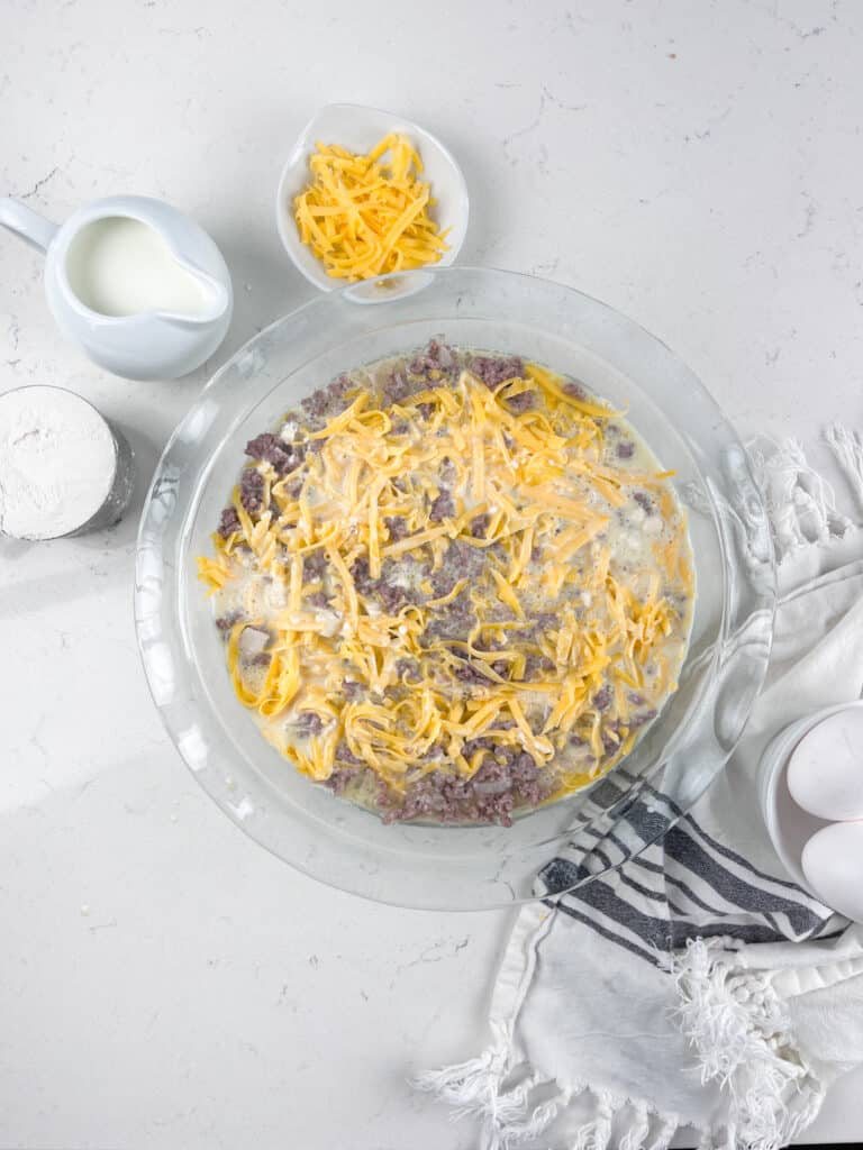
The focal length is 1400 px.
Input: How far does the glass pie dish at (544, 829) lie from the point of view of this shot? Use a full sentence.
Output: Relative to the camera, the glass pie dish at (544, 829) sits at a depth of 57.8 cm.
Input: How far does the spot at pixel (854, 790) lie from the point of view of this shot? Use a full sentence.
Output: Relative to the camera, the spot at pixel (854, 790) sits at a depth of 53.3 cm.
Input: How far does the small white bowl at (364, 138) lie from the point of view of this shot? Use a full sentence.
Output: Relative to the camera, the small white bowl at (364, 138) sits at a depth of 58.7 cm.
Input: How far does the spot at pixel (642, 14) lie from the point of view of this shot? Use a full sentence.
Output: Relative to the camera, the spot at pixel (642, 14) sits at a depth of 61.7 cm.
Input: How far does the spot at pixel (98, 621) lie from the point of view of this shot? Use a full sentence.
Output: Relative to the camera, the spot at pixel (98, 621) sits at a depth of 60.5 cm.
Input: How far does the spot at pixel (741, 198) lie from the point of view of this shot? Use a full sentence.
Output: Relative to the camera, the spot at pixel (741, 198) sits at a depth of 61.8 cm.
